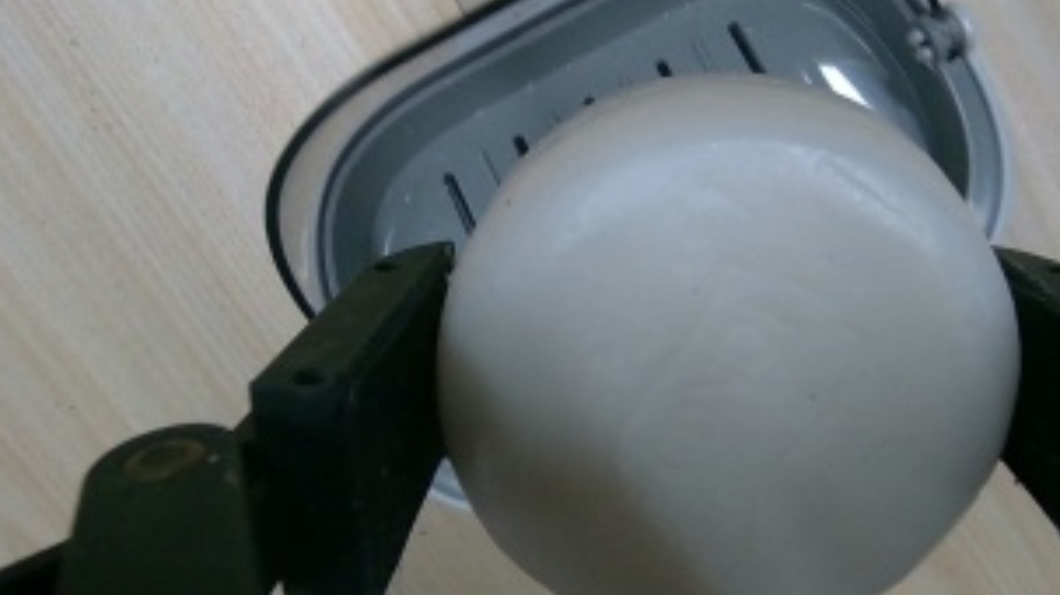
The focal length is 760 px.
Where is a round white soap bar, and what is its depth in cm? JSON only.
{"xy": [732, 334], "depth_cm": 7.7}
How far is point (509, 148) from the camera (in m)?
0.179
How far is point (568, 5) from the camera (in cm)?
17.2
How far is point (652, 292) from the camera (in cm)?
7.6
